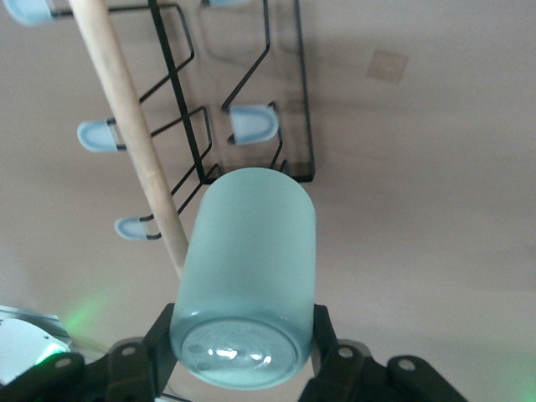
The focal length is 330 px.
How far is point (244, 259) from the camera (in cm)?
13.6
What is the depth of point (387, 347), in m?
0.482
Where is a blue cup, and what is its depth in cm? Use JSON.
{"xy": [240, 330], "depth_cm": 12.3}
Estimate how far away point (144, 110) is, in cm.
35.3
